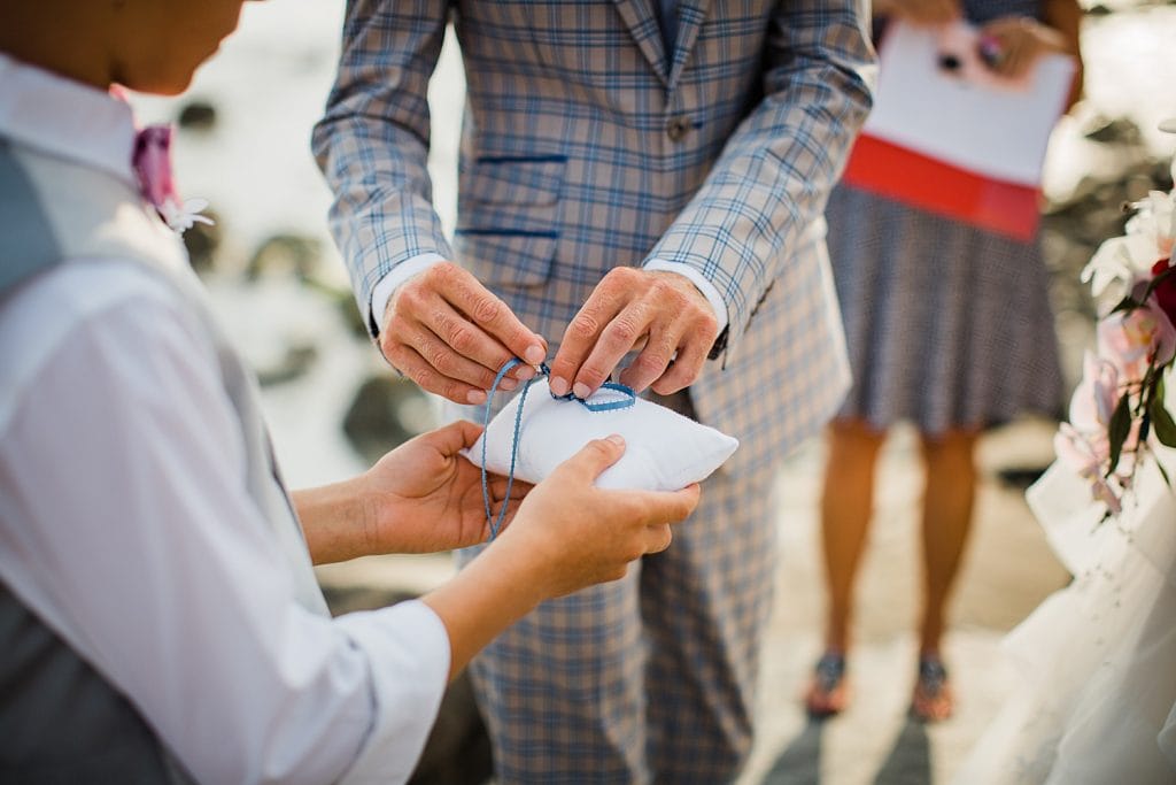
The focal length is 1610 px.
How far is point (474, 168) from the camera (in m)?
1.722
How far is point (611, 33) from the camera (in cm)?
159.2
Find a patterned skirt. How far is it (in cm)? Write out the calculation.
Position in the image: (939, 317)
Edge pixels: (829, 202), (1047, 414)
Size in pixels = √((1047 - 829)² + (414 - 202)²) = 304 px
Physical size ≈ 45.1 cm
Depth = focal length × physical size / size in pixels = 1610 × 45.1 / 304 = 238.9 cm
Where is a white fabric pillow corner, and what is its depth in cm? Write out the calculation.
Position in the image: (577, 426)
Edge pixels: (485, 433), (732, 452)
Size in pixels = √((732 - 485)² + (452 - 433)²) = 248 px
Physical size ≈ 22.1 cm
Depth = focal length × physical size / size in pixels = 1610 × 22.1 / 248 = 143.5 cm
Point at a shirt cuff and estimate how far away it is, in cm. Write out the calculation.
Position in the image: (395, 283)
Edge pixels: (372, 323), (430, 251)
Size in pixels = √((430 - 372)² + (323 - 251)²) = 92 px
Physical size ≈ 8.7 cm
Depth = focal length × physical size / size in pixels = 1610 × 8.7 / 92 = 152.2 cm
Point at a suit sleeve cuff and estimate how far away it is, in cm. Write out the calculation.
Position in the image: (696, 283)
Edge pixels: (650, 259), (726, 310)
Size in pixels = √((726 - 650)² + (310 - 259)²) = 92 px
Physical size ≈ 8.6 cm
Depth = focal length × physical size / size in pixels = 1610 × 8.6 / 92 = 150.5 cm
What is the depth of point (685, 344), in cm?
149.7
